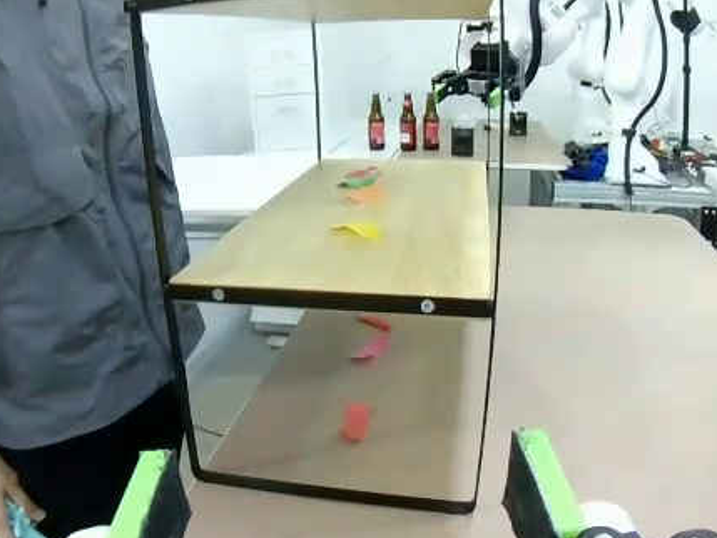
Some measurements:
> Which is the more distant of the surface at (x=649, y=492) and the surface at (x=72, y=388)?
Of the surface at (x=649, y=492) and the surface at (x=72, y=388), the one farther from the camera is the surface at (x=72, y=388).
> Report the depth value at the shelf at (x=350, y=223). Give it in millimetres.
The depth of the shelf at (x=350, y=223) is 462 millimetres.
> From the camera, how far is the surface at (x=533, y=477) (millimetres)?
The camera's distance to the surface at (x=533, y=477) comes out to 118 millimetres.
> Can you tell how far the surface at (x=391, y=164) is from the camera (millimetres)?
Relative to the camera, the surface at (x=391, y=164) sits at a depth of 679 millimetres.
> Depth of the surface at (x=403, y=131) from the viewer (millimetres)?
The distance between the lens and the surface at (x=403, y=131) is 2322 millimetres.
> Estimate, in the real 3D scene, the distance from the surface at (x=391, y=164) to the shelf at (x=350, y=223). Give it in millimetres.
The direct distance between the surface at (x=391, y=164) and the shelf at (x=350, y=223) works out to 236 millimetres.
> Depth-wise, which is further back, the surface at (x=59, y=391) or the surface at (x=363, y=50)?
Between the surface at (x=59, y=391) and the surface at (x=363, y=50), the one lying at greater depth is the surface at (x=363, y=50).
